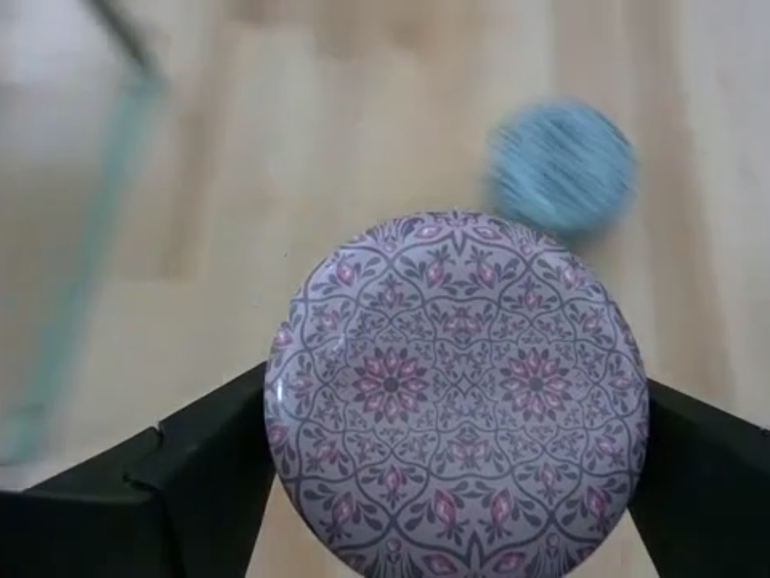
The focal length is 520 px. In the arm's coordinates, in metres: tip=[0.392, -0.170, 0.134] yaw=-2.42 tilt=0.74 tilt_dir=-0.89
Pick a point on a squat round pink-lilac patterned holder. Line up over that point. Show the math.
Squat round pink-lilac patterned holder: pixel (456, 379)
Where the gripper would land: (441, 384)
Error right in the picture ≈ -0.002 m
Error up in the picture ≈ -0.006 m
Picture right, in the arm's axes = (cos(yaw), sin(yaw)) = (cos(-2.42), sin(-2.42)) = (-0.751, -0.661)
Picture up, in the arm's axes = (-sin(yaw), cos(yaw)) = (0.661, -0.751)
Move = error right × picture right + error up × picture up = -0.002 × (-0.751, -0.661) + (-0.006) × (0.661, -0.751) = (-0.002, 0.006) m
New position = tip + move = (0.392, -0.170) + (-0.002, 0.006) = (0.390, -0.164) m
Distance to move = √((-0.002)² + 0.006²) = 0.006 m
Lined up already (within 0.02 m)? 0.006 < 0.02, so yes
